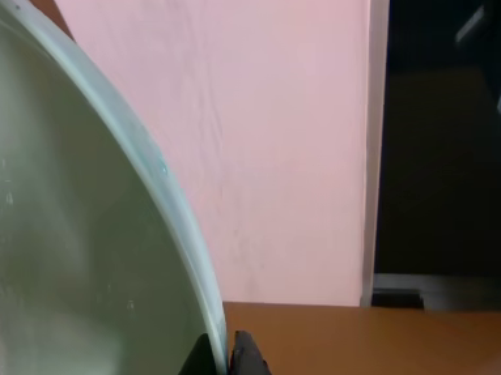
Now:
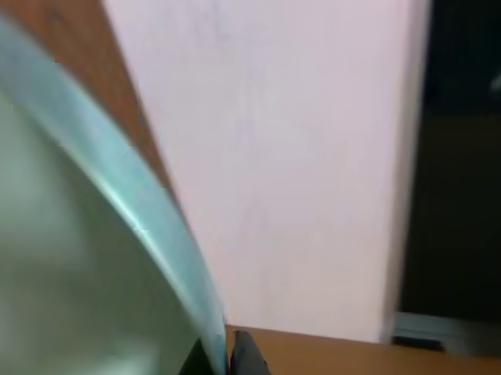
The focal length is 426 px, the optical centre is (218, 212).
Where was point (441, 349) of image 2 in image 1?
[420, 306]
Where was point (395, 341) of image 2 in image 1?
[375, 301]
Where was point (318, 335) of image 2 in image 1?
[300, 304]
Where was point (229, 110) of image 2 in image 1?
[189, 84]
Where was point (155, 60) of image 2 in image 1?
[103, 35]
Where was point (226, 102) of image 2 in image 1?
[185, 76]
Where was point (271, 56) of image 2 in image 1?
[228, 23]
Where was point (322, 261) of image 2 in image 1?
[298, 233]
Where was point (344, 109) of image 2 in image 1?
[310, 74]
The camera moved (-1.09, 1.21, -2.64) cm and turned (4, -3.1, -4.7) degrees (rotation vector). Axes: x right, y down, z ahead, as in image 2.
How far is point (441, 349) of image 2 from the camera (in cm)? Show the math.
In image 1: (420, 306)
Lens distortion: small
With the camera's turn undone = (420, 306) rotated by (-4, 3.1, 4.7) degrees = (443, 359)
Shift in y = 359 − 349 = 10 px
Pixels from centre = 359 − 212 = 147 px
Depth = (focal length × move down − pixels from centre × move ahead) / shift = (426 × 1.21 − 147 × (-2.64)) / 10 = (515.46 − (-388.08)) / 10 = 903.54 / 10 = 90.4 cm
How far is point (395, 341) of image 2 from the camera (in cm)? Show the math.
In image 1: (375, 301)
Lens distortion: small
With the camera's turn undone = (375, 301) rotated by (-4, 3.1, 4.7) degrees = (395, 349)
Shift in y = 349 − 341 = 8 px, too small to triangulate
Estimated depth ≈ 91.7 cm
